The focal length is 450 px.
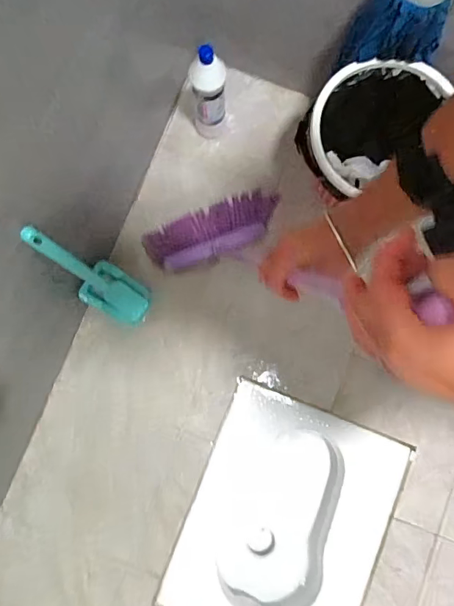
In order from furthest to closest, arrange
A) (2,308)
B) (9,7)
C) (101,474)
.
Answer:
(101,474), (2,308), (9,7)

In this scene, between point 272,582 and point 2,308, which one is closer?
point 2,308

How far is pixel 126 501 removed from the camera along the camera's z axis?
1.02m

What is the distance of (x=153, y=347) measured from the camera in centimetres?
102.6

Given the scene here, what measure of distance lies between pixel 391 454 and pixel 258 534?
45.1 cm

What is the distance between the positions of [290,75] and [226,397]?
0.76 metres

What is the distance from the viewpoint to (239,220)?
1073mm

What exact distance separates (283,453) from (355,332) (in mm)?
1030

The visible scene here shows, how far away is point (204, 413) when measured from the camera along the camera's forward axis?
103.3 cm

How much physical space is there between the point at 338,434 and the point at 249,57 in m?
0.87

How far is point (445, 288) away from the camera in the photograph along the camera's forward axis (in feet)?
0.75

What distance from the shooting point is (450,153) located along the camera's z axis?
1.149 ft

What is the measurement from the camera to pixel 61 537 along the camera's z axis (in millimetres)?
1005

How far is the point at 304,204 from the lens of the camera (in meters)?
1.08

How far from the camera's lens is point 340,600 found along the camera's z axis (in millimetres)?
1006

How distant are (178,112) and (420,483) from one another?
1037mm

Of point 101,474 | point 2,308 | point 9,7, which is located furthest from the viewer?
point 101,474

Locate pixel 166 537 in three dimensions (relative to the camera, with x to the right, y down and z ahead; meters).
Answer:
(-0.134, 0.522, 0.995)

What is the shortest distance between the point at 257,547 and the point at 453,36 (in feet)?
4.10

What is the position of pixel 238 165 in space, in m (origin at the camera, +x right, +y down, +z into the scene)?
(0.028, -0.334, 1.093)

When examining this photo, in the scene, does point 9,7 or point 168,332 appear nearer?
point 9,7

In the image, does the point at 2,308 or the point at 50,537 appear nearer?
the point at 2,308

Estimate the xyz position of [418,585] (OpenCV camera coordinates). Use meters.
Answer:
(0.427, 0.628, 0.997)
